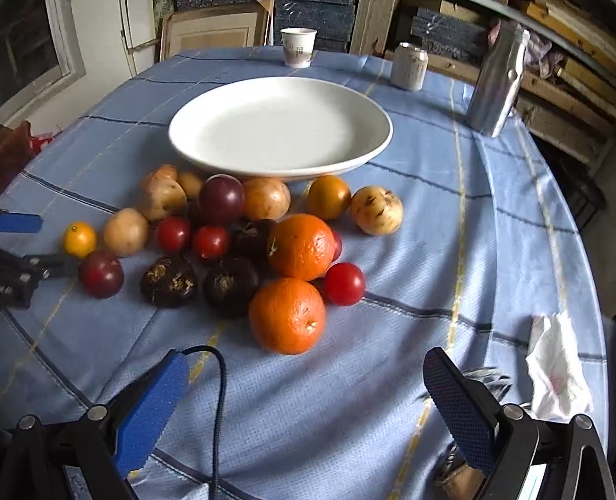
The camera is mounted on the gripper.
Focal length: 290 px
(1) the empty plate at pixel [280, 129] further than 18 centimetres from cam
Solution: yes
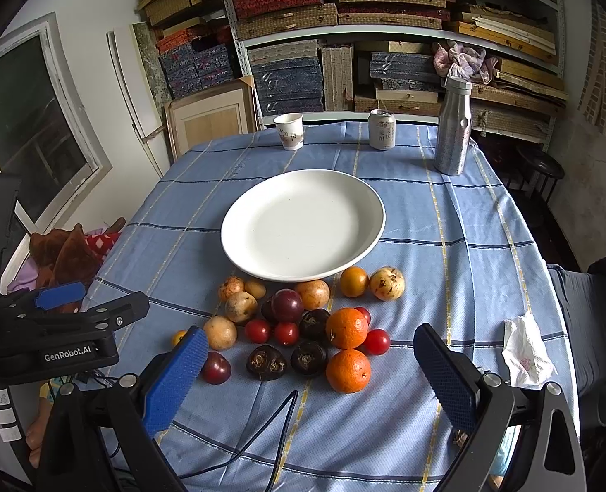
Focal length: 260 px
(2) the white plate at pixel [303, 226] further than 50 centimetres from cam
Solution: no
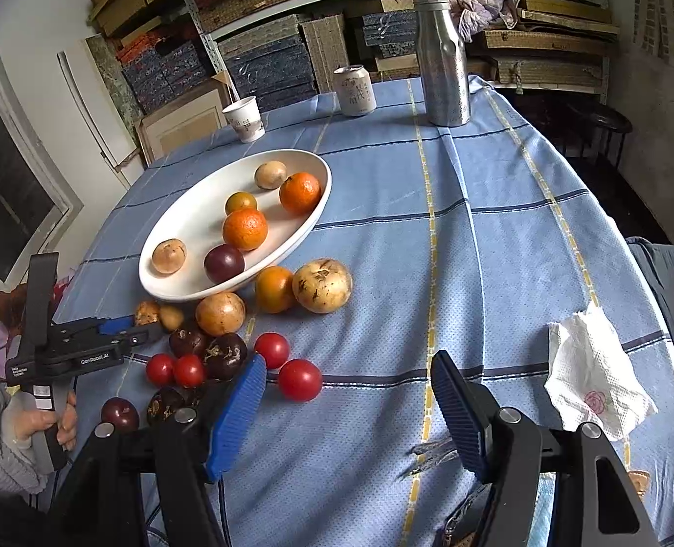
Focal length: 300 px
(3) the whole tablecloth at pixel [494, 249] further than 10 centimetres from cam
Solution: yes
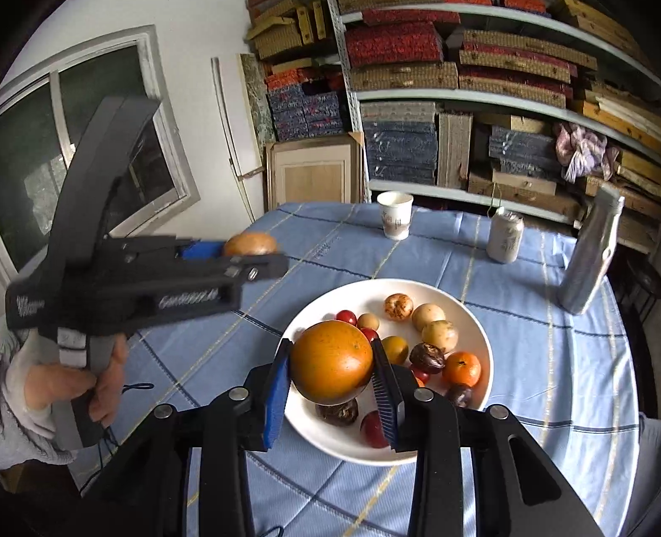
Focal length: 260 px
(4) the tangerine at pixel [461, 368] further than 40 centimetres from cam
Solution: no
